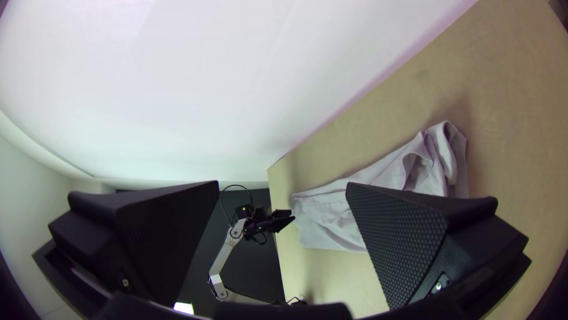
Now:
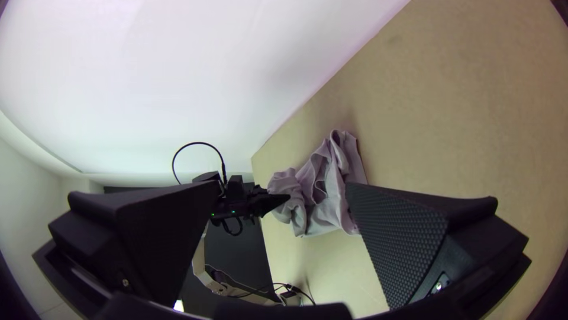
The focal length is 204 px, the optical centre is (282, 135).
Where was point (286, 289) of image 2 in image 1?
[296, 299]
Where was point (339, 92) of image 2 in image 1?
[360, 119]
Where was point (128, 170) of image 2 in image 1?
[141, 177]
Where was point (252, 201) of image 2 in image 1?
[273, 220]
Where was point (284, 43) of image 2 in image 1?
[307, 71]
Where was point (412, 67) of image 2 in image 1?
[435, 105]
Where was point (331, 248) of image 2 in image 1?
[343, 265]
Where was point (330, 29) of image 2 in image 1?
[355, 59]
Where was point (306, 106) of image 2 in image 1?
[325, 128]
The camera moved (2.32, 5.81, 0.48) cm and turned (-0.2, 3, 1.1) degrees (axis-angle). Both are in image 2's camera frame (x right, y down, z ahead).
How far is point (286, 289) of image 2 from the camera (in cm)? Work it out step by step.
Match in image 1: (296, 299)
Lens distortion: too large to triangulate
Depth ≈ 70.2 cm
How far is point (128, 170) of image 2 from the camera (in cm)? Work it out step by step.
Match in image 1: (141, 177)
Lens distortion: too large to triangulate
Depth ≈ 100.3 cm
